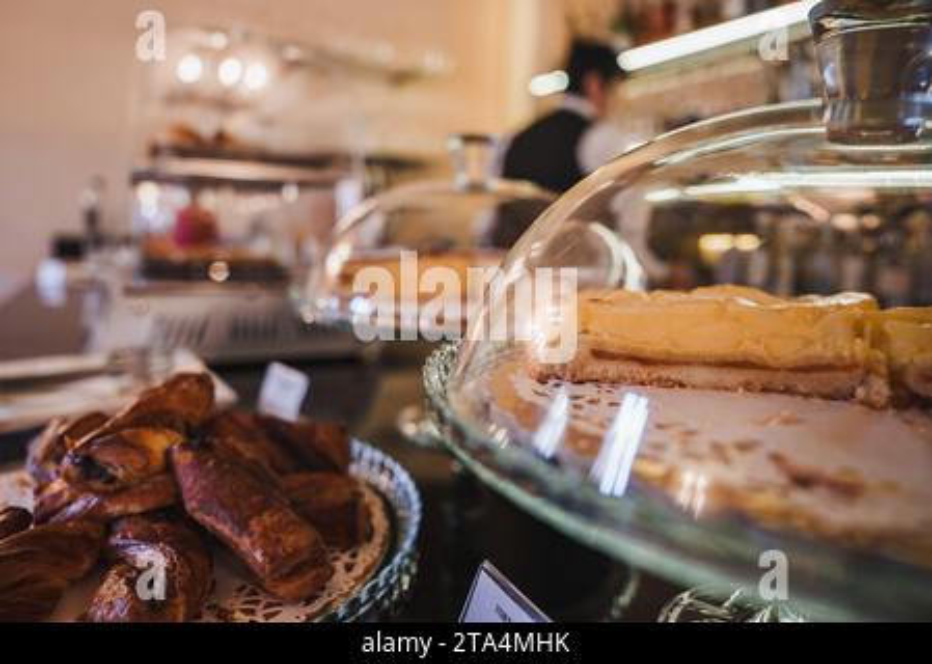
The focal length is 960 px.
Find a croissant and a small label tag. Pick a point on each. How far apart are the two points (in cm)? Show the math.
Croissant: at (252, 521), depth: about 54.3 cm
Small label tag: at (499, 600), depth: about 49.5 cm
Difference across the image: about 14.2 cm
Depth difference = 54.3 - 49.5 = 4.8 cm
Total distance = sqrt(difference across the image^2 + depth difference^2) = sqrt(14.2^2 + 4.8^2) = 15.0 cm
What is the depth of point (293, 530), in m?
0.55
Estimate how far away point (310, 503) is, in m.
0.60
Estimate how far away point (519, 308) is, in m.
0.58
